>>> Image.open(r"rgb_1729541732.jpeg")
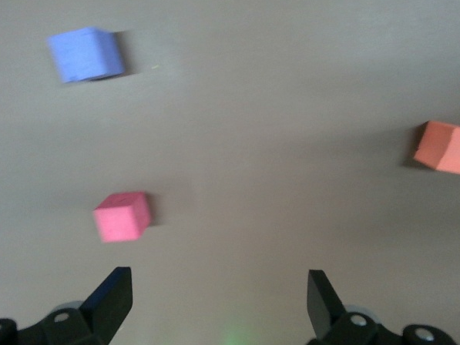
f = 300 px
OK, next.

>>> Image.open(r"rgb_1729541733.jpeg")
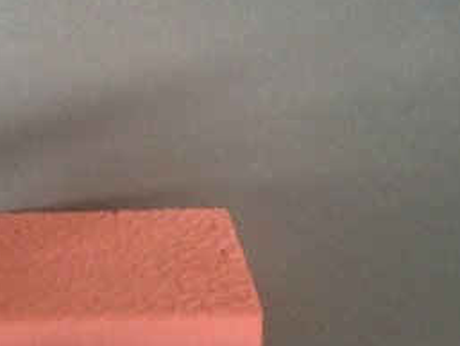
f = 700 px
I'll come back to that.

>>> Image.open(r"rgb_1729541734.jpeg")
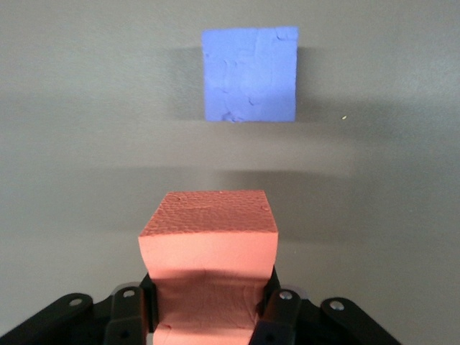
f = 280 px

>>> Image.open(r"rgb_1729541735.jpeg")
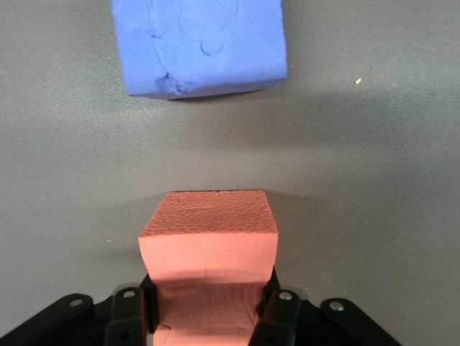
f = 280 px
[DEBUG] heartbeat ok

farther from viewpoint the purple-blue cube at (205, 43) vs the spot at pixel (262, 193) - The spot at pixel (262, 193)
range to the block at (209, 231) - 4.6 inches
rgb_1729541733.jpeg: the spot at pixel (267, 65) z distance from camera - 6.4 inches
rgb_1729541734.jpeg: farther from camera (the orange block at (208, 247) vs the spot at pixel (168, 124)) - The spot at pixel (168, 124)
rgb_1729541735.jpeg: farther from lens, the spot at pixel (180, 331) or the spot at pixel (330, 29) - The spot at pixel (330, 29)
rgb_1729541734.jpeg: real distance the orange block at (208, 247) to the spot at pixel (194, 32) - 7.4 inches
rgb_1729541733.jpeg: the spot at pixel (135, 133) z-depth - 6.4 inches
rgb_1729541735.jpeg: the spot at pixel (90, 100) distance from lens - 6.4 inches
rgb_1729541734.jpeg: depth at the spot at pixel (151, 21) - 9.1 inches
